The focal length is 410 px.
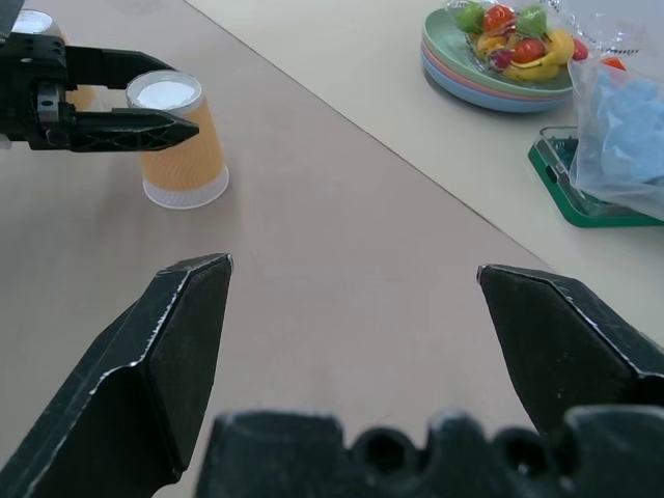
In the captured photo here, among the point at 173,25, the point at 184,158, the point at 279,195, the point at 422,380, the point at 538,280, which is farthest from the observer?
the point at 173,25

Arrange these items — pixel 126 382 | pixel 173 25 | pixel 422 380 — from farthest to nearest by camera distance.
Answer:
pixel 173 25 > pixel 422 380 > pixel 126 382

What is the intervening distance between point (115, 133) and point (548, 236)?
33.6 cm

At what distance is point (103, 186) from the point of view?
0.333m

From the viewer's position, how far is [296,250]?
31.1 cm

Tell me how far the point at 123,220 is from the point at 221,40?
314 mm

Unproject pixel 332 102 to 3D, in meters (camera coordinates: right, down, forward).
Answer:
(0.006, -0.160, 0.445)

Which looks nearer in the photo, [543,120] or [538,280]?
[538,280]

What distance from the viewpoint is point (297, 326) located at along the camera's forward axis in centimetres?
27.1

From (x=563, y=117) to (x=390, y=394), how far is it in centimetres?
39.0

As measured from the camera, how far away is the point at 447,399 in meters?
0.247

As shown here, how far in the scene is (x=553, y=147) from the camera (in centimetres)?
38.9

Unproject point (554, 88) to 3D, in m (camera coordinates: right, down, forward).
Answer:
(0.246, -0.173, 0.435)

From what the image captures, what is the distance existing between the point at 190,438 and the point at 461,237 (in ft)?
0.983

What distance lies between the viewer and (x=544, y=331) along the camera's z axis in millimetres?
76

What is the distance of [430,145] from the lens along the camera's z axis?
1.343 ft

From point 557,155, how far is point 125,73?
37.9cm

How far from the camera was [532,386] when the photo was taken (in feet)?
0.262

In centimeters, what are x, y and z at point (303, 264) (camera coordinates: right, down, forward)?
(-1.7, 1.1, 30.4)

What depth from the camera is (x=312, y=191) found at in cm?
35.4

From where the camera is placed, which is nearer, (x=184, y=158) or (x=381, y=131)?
(x=184, y=158)

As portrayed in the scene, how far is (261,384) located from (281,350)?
0.025 m

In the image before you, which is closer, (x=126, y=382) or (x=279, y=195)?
(x=126, y=382)
